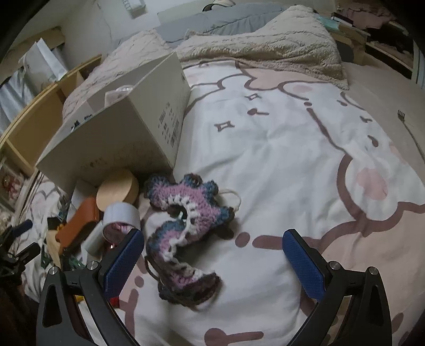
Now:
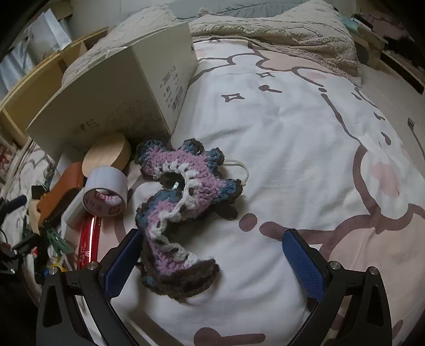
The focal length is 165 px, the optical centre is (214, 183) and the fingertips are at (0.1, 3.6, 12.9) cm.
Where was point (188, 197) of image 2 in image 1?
[190, 226]
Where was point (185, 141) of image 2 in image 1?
[185, 176]
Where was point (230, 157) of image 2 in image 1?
[224, 186]
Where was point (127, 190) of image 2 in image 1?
[140, 220]
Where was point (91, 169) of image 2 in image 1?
[106, 204]
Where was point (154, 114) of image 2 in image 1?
[156, 152]
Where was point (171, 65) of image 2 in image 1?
[165, 103]
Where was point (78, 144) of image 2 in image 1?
[88, 178]
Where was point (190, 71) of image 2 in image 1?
[183, 102]
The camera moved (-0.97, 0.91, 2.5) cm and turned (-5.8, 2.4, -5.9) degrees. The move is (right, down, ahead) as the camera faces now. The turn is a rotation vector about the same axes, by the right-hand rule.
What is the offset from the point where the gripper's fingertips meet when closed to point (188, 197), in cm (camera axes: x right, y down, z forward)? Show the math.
Match in image 1: (190, 226)
Lens distortion: small
Without the rotation = (190, 226) rotated by (5.8, -2.4, 5.9) degrees = (180, 206)
Disparity in y = 206 - 197 = 9 px, too small to triangulate
Estimated depth ≈ 9.4 cm
Right of the camera = (x - centre x) · depth / focal length = (188 - 214) · 9.4 / 165 = -1.5 cm
Down from the camera = (y - centre y) · depth / focal length = (197 - 183) · 9.4 / 165 = 0.8 cm
Offset = (right, down, depth) - fingertips = (-1.5, 0.8, 9.4) - (0.1, 3.6, 12.9) = (-1.6, -2.8, -3.5) cm
Between the fingers? no
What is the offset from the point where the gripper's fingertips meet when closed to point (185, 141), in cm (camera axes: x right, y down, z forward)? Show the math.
Match in image 1: (185, 176)
Lens distortion: small
Without the rotation = (185, 176) rotated by (5.8, -2.4, 5.9) degrees = (179, 156)
Disparity in y = 156 - 141 = 15 px
Pixels from centre = 156 - 183 = -27 px
Depth = (focal length · move down - pixels from centre · move ahead) / disparity = (165 · 0.91 - (-27) · 2.5) / 15 = (150.15 - (-67.5)) / 15 = 217.65 / 15 = 14.5 cm
Right of the camera = (x - centre x) · depth / focal length = (185 - 214) · 14.5 / 165 = -2.5 cm
Down from the camera = (y - centre y) · depth / focal length = (141 - 183) · 14.5 / 165 = -3.7 cm
Offset = (right, down, depth) - fingertips = (-2.5, -3.7, 14.5) - (0.1, 3.6, 12.9) = (-2.6, -7.3, 1.6) cm
Between the fingers? no
